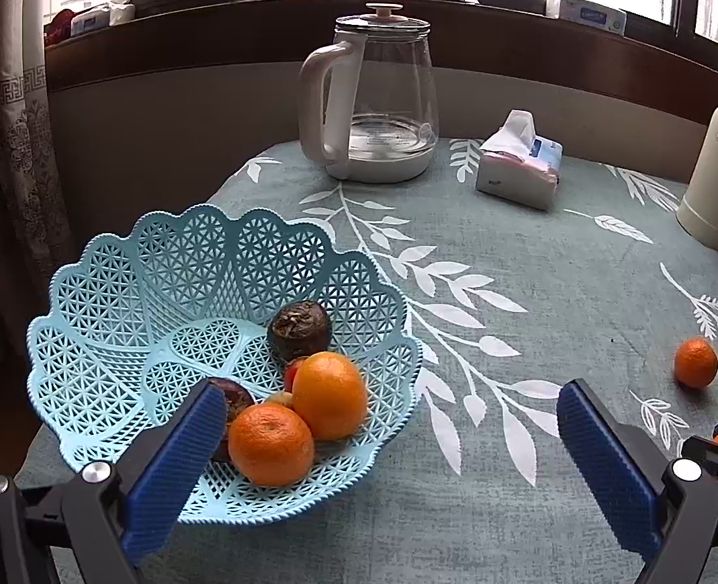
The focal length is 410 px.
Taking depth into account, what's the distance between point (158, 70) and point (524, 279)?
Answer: 72.2cm.
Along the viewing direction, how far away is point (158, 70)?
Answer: 62.9cm.
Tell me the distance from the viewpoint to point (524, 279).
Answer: 32.9cm.
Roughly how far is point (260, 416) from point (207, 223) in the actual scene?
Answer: 15.8cm.
